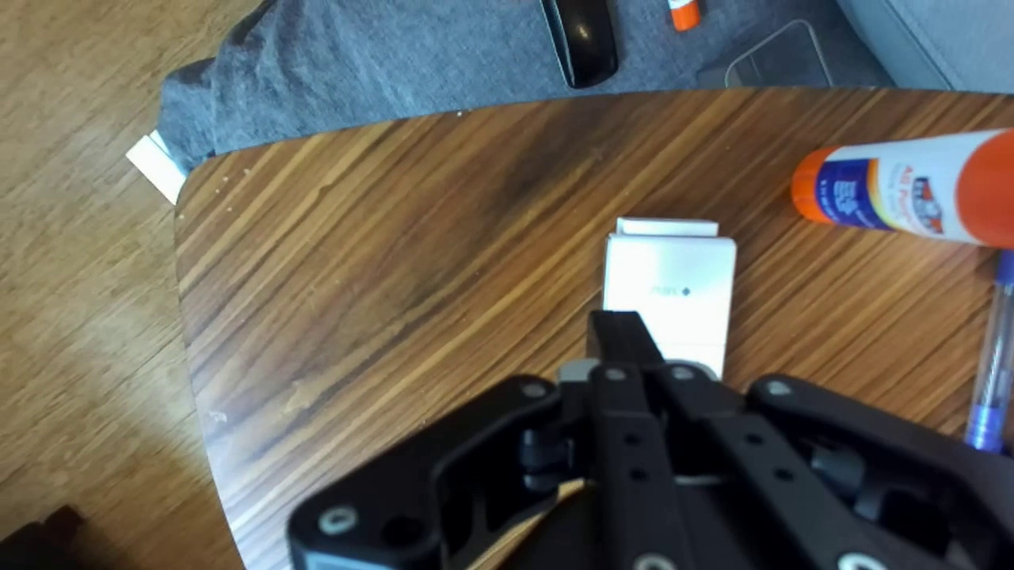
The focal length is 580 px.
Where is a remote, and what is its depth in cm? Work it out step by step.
Pixel: (673, 278)
Edges: (603, 287), (730, 301)
Span in the image = √((730 - 603)² + (301 - 287)²) = 128 px
True span ≈ 4.3 cm
Distance from the camera = focal length · true span / span in the image = 580 · 4.3 / 128 = 19.5 cm
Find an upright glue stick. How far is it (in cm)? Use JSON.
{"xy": [895, 187], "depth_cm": 15.3}
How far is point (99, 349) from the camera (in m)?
1.210
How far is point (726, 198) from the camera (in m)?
0.210
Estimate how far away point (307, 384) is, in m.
0.222
